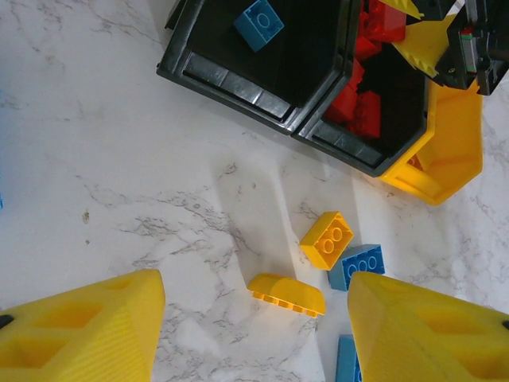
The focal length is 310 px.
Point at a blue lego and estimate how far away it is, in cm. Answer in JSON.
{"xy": [258, 24], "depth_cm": 26.8}
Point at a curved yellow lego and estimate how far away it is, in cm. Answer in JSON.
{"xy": [286, 294], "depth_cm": 24.6}
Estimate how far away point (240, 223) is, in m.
0.267
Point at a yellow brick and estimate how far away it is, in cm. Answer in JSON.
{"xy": [326, 239], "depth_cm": 29.0}
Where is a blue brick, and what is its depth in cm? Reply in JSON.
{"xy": [362, 263], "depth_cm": 31.5}
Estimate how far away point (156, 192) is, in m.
0.230
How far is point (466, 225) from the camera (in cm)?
48.8
